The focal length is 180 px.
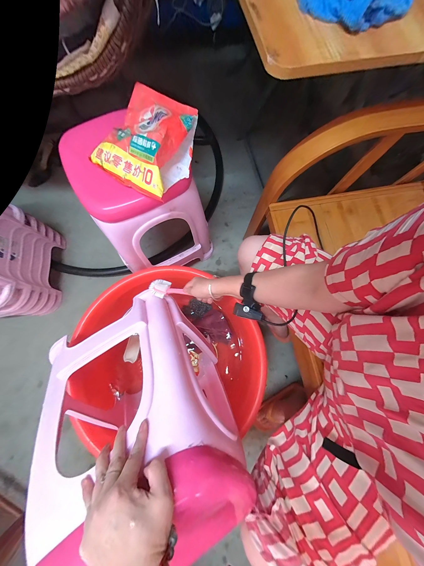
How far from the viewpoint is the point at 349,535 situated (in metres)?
0.30

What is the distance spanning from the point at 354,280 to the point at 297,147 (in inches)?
15.86

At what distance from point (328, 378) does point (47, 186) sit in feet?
4.55

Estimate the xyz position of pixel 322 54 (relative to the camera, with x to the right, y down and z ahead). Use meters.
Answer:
(0.167, -0.346, 0.278)

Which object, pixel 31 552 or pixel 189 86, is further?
pixel 189 86

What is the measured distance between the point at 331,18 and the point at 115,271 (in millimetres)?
892

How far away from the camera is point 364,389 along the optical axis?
0.24 meters

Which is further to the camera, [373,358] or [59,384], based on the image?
[59,384]

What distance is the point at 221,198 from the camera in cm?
96.3

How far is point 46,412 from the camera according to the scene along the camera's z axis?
0.40 metres

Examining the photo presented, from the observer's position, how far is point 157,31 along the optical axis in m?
1.13

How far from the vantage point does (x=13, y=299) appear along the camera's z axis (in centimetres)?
65.5

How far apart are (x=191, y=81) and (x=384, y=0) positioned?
1481 mm

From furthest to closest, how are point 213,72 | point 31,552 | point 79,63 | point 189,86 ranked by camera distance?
point 189,86 → point 213,72 → point 79,63 → point 31,552

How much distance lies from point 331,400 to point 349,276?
258mm

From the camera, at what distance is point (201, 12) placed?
942 millimetres

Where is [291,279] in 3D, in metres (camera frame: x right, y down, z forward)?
(0.150, -0.007, 0.348)

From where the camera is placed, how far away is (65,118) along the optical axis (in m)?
0.95

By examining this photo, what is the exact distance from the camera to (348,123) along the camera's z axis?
38.9 cm

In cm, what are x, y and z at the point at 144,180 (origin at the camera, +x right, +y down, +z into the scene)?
(-14.8, -22.6, 40.4)

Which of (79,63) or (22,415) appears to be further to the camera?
(22,415)

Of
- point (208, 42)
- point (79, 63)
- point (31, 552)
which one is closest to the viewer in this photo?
point (31, 552)

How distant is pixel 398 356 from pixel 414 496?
13.1 cm
